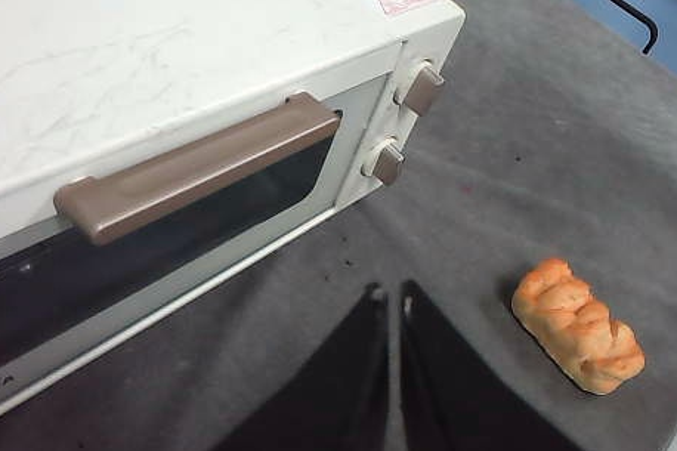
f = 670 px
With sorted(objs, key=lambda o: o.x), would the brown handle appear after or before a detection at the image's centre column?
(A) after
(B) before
(B)
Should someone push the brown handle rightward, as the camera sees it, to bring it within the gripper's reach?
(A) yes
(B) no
(A)
